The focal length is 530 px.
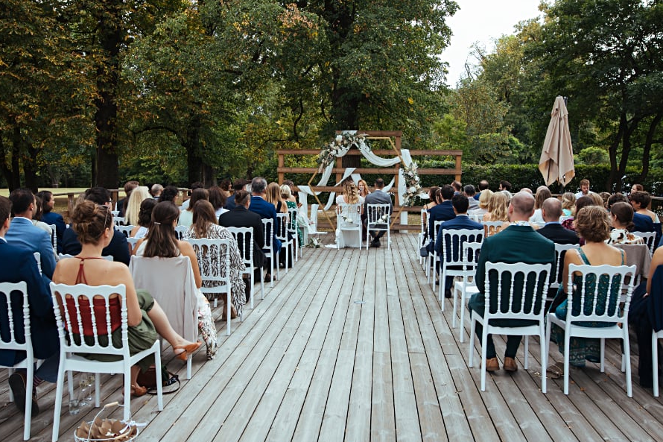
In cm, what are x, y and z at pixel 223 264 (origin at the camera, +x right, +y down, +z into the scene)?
(-105, 42, 519)

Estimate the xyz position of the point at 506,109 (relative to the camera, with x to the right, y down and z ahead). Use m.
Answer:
(8.93, -5.70, 27.21)

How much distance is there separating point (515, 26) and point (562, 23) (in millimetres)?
17719

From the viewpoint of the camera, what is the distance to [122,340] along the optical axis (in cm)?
308

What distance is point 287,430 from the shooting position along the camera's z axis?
126 inches

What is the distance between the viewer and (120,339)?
3.18 metres

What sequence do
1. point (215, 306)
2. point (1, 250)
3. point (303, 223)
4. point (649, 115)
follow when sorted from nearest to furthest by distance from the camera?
point (1, 250), point (215, 306), point (303, 223), point (649, 115)

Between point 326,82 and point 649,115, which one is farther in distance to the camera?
point 649,115

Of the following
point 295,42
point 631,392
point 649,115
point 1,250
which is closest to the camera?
point 1,250

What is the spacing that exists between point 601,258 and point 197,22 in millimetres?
14541

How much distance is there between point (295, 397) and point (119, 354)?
122 cm

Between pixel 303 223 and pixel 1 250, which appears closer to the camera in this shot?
pixel 1 250

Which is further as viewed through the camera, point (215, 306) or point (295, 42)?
point (295, 42)

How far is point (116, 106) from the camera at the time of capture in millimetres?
15871

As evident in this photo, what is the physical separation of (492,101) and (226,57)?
667 inches

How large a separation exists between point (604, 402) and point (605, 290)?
2.48ft

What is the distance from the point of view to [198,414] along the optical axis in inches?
134

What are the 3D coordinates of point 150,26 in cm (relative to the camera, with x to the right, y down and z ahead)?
(-551, -592, 1604)

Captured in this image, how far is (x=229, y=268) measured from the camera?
17.2ft

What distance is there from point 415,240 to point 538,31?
82.2 ft

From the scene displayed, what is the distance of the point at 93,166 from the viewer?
2886 cm

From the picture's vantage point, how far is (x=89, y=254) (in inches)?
128

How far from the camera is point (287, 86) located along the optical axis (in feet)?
54.1
